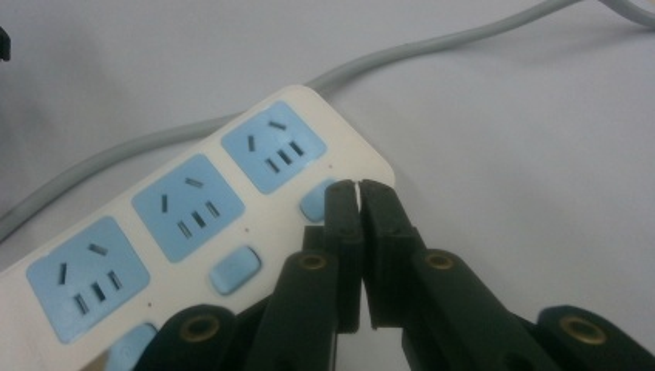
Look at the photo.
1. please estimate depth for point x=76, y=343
About 11.3 cm.
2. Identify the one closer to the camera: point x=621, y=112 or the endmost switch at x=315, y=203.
The endmost switch at x=315, y=203.
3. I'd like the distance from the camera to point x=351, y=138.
About 14.6 cm.
